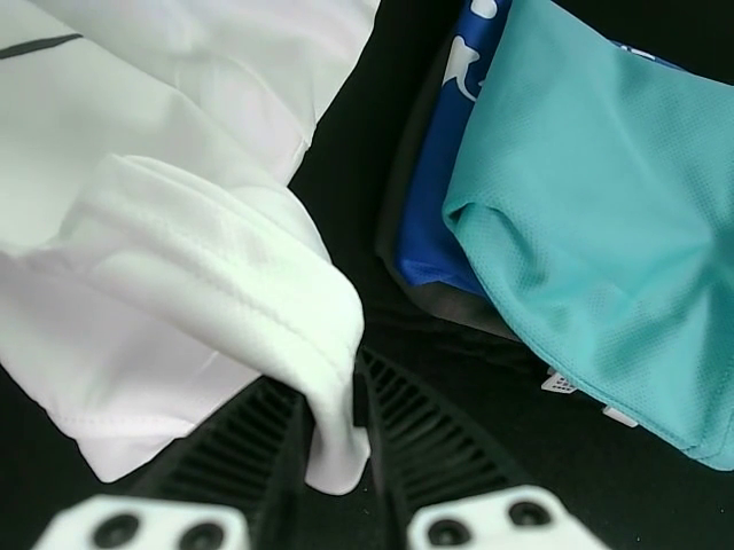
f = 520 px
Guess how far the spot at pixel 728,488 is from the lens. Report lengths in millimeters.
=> 267 millimeters
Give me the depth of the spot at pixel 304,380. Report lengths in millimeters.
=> 117 millimeters
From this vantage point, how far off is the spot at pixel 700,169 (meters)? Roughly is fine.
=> 0.21 meters
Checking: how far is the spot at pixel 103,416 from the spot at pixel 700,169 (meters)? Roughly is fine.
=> 0.24 meters
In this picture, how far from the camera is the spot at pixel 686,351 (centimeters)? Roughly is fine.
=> 20 centimeters
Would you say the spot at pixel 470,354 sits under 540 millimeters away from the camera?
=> yes
